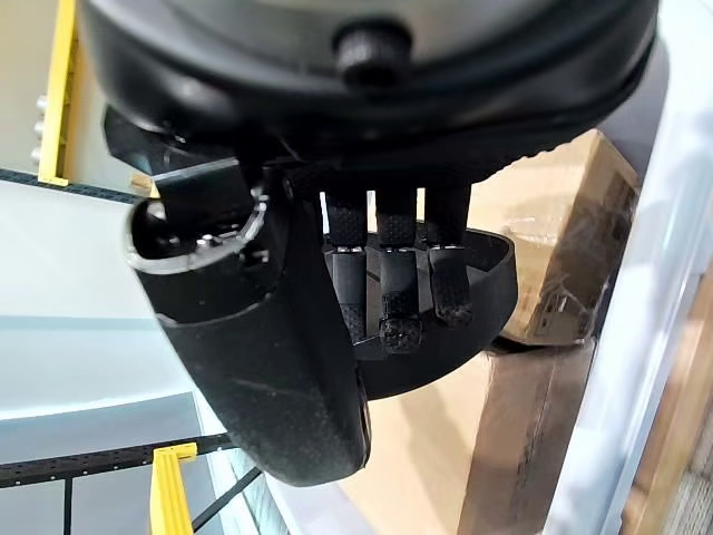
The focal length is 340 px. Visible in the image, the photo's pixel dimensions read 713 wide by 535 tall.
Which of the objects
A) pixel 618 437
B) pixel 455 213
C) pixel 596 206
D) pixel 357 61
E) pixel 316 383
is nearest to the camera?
pixel 357 61

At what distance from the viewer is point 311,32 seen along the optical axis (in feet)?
0.141

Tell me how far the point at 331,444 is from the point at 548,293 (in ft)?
0.830

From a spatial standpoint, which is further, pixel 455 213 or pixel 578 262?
pixel 578 262

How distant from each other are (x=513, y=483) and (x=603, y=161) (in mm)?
286

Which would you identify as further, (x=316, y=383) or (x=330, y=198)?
(x=330, y=198)

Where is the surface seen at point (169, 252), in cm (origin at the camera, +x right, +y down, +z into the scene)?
(-3.2, -0.4, 5.9)

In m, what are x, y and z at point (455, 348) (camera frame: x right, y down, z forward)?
(0.040, 0.029, 0.133)

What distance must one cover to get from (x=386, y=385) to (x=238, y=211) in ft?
0.303

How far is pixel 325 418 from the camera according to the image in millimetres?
77

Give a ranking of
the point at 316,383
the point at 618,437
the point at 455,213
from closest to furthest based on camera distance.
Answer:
the point at 316,383
the point at 455,213
the point at 618,437

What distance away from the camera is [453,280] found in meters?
0.125

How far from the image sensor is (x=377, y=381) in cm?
12.6

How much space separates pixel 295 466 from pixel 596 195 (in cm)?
29.0

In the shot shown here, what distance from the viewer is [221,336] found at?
0.201ft

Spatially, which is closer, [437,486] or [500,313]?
[500,313]

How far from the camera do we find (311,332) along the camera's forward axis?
0.067 metres

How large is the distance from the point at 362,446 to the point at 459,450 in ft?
0.883

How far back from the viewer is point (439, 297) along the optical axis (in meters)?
0.125

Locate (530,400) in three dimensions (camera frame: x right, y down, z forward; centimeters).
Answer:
(15.5, 11.0, 29.5)

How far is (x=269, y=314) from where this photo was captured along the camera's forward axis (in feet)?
0.199

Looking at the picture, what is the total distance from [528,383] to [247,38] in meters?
0.323

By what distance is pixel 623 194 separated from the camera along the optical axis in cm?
26.7
